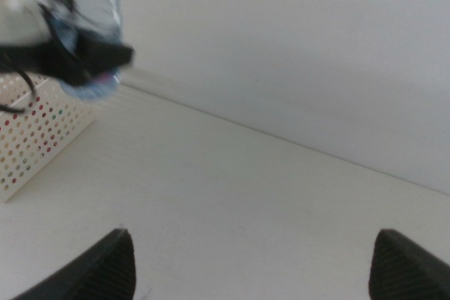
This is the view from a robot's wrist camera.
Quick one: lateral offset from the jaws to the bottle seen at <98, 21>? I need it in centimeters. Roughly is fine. Seen from the wrist camera, the bottle seen at <98, 21> is offset from the fingertips by 14 cm to the left.
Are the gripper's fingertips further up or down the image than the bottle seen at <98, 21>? In the image, the gripper's fingertips appear further down.
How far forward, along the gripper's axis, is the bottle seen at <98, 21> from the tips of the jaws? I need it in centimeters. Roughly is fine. For the fingertips to be even with the bottle seen at <98, 21>, the arm must advance 30 cm.
